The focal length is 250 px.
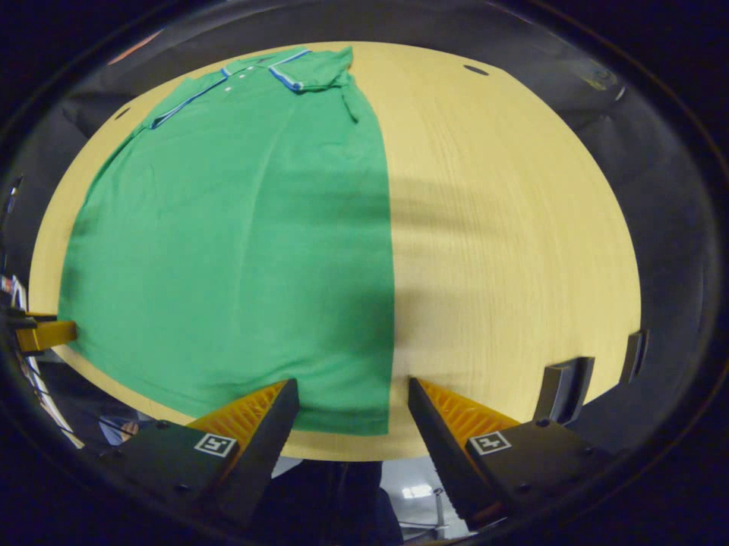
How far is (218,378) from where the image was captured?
0.410 ft

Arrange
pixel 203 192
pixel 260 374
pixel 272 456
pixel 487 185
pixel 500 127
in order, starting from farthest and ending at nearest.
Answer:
pixel 500 127, pixel 487 185, pixel 203 192, pixel 260 374, pixel 272 456

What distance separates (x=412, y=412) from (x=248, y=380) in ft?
0.347

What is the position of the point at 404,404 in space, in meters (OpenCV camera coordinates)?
(0.027, 0.095, 0.134)

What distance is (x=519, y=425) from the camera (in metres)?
0.065

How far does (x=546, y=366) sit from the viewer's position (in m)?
0.140

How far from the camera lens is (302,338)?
135mm

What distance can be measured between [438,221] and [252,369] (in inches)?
6.53

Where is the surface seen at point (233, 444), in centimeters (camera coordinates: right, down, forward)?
(-4.7, 7.1, 5.7)

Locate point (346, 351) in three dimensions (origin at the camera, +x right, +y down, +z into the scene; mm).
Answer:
(-10, 52, 136)

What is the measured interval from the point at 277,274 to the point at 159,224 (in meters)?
0.122

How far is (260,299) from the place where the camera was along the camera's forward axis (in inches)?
5.40

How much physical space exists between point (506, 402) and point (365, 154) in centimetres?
23.8

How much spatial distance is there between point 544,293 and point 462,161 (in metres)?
0.141

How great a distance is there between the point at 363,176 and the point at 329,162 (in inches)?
1.15

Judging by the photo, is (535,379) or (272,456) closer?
(272,456)

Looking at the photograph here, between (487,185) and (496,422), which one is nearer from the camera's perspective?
(496,422)

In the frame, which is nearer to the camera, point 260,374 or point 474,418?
point 474,418

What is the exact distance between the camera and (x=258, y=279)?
0.457 feet

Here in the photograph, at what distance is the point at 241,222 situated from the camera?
14.7cm

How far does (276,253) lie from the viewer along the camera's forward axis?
0.144m

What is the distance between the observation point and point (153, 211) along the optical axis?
0.143 meters

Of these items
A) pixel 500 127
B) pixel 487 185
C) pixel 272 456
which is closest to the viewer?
pixel 272 456
